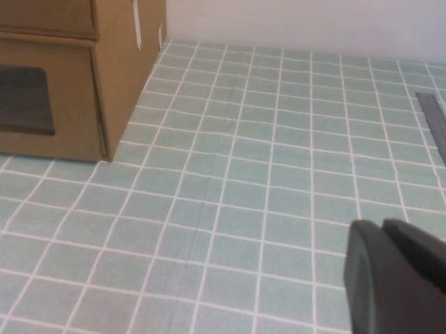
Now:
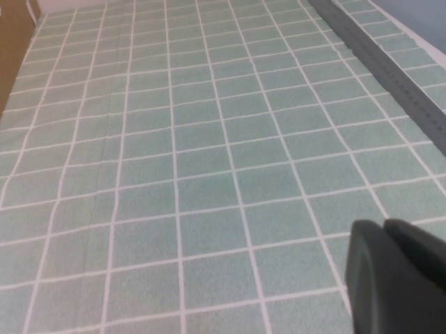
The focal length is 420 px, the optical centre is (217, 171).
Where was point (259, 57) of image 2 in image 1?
[360, 157]
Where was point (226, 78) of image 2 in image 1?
[324, 171]
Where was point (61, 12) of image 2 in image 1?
[184, 42]
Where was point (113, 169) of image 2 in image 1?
[206, 240]
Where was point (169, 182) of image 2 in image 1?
[253, 274]
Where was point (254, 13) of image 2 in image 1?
[364, 102]
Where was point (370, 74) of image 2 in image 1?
out of view
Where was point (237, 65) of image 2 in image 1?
[337, 160]
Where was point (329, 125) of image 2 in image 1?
hidden
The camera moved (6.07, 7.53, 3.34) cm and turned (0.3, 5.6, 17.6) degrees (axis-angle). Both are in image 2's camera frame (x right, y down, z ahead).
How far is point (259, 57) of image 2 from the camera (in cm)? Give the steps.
Same point in image 1: (360, 157)
Lens distortion: small
Without the rotation = (360, 157) rotated by (-0.3, -5.6, -17.6) degrees = (306, 124)
Disparity in y = 124 − 57 = 67 px
Pixels from centre = 124 − 171 = -47 px
Depth = (focal length × move down − pixels from centre × move ahead) ÷ disparity = (420 × 7.53 − (-47) × 3.34) ÷ 67 = (3162.6 − (-156.98)) ÷ 67 = 3319.58 ÷ 67 = 49.5 cm
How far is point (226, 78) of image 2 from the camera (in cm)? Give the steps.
Same point in image 1: (324, 171)
Lens distortion: small
Without the rotation = (324, 171) rotated by (-0.3, -5.6, -17.6) degrees = (277, 148)
Disparity in y = 148 − 78 = 70 px
Pixels from centre = 148 − 171 = -23 px
Depth = (focal length × move down − pixels from centre × move ahead) ÷ disparity = (420 × 7.53 − (-23) × 3.34) ÷ 70 = (3162.6 − (-76.82)) ÷ 70 = 3239.42 ÷ 70 = 46.3 cm
